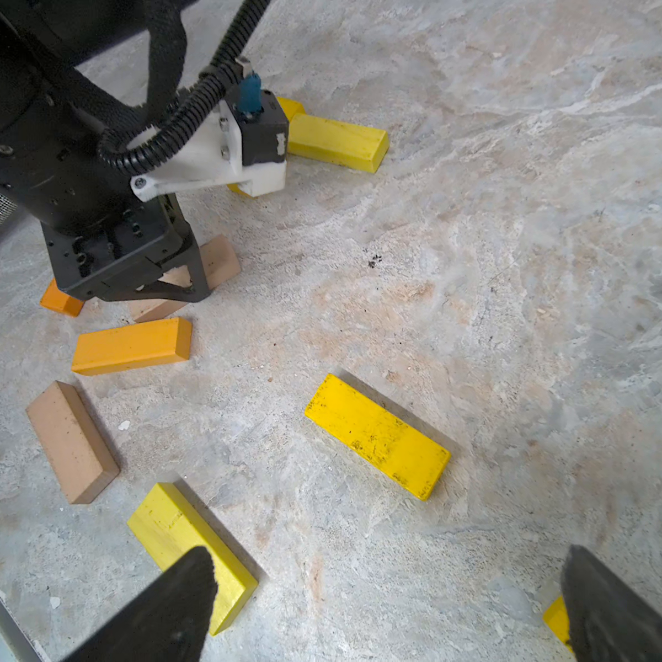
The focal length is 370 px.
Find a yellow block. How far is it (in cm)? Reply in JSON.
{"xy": [395, 449], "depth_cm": 22.1}
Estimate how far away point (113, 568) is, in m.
0.248
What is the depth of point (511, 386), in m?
0.233
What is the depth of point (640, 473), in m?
0.203
